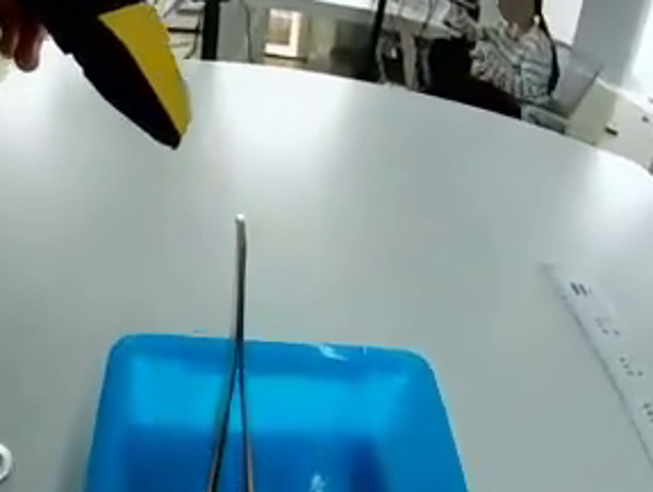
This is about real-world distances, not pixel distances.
<question>distance from the point at <533, 64> to the point at <199, 301>? Use a full sentence.</question>
<answer>A straight line from the point at <533, 64> to the point at <199, 301> would be 2.080 m long.</answer>
<question>distance from the point at <192, 256> to the point at <151, 481>? Use a full sentence.</question>
<answer>A straight line from the point at <192, 256> to the point at <151, 481> would be 0.153 m long.</answer>
<question>distance from the point at <203, 156> to the point at <185, 240>? Use a full sentence.</question>
<answer>A straight line from the point at <203, 156> to the point at <185, 240> would be 0.132 m long.</answer>
<question>how far past the point at <151, 481> is the point at <185, 240>, depth-wise
Use a full sentence.</question>
<answer>The extra depth of the point at <185, 240> over the point at <151, 481> is 0.137 m.</answer>
<question>distance camera the point at <533, 64>
Use a full sentence.</question>
<answer>The point at <533, 64> appears at a camera distance of 1.880 m.</answer>
<question>Range to the point at <199, 301>? Use a full sentence.</question>
<answer>Measured from the camera, the point at <199, 301> is 0.257 m away.</answer>
